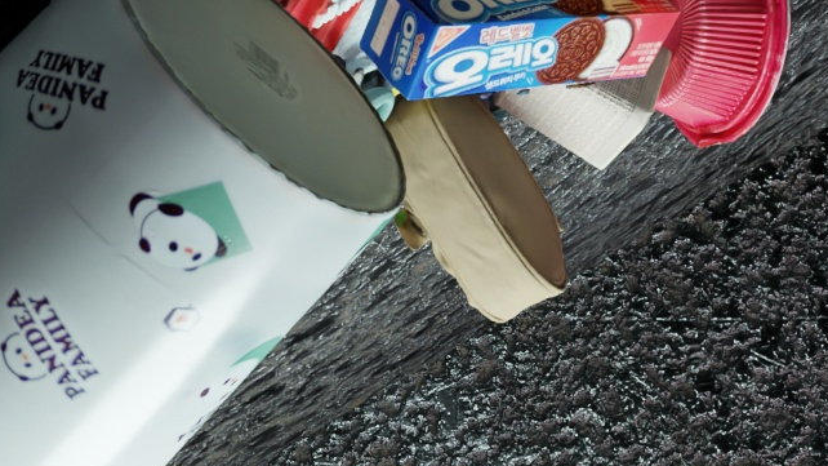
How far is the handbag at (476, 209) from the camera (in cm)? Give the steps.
Opposite edges: (398, 101), (515, 316)
Physical span ≈ 20.1 cm
Span in the image = √((515 - 398)² + (316 - 101)²) = 245 px
Focal length ≈ 1180 px
Distance from the camera = focal length · physical span / span in the image = 1180 · 20.1 / 245 = 96.8 cm
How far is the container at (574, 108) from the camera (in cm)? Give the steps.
Opposite edges: (495, 104), (670, 57)
Physical span ≈ 15.0 cm
Span in the image = √((670 - 495)² + (104 - 57)²) = 181 px
Distance from the camera = focal length · physical span / span in the image = 1180 · 15.0 / 181 = 97.8 cm
